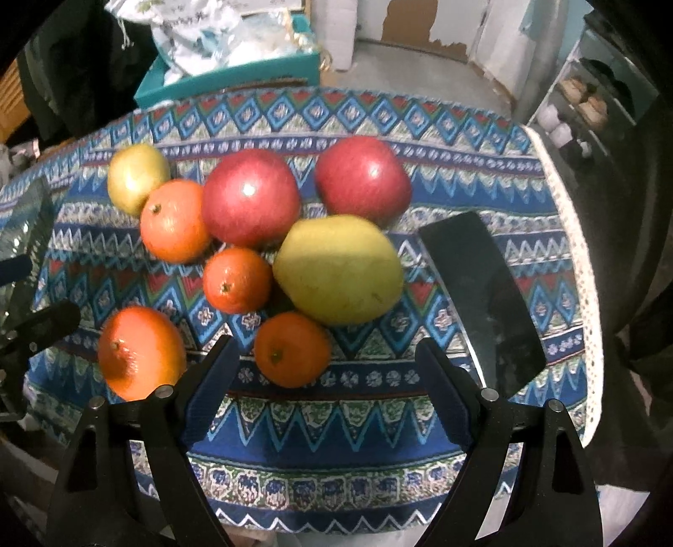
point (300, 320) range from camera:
0.144 metres
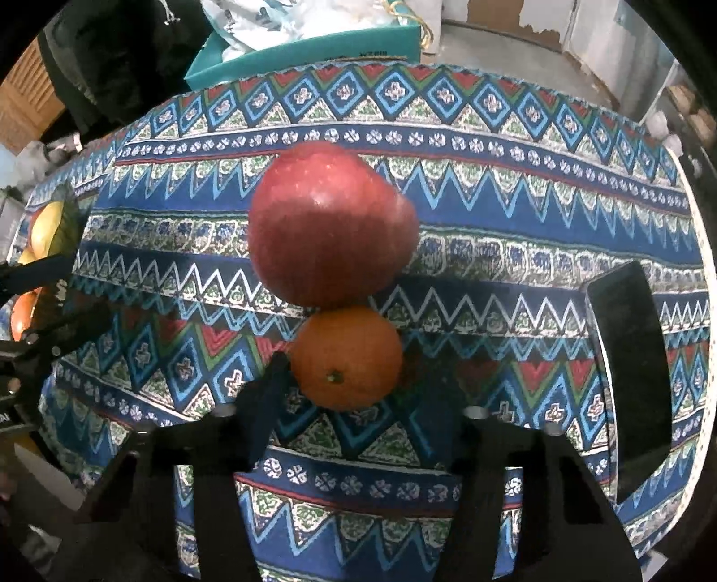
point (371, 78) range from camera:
0.161 metres
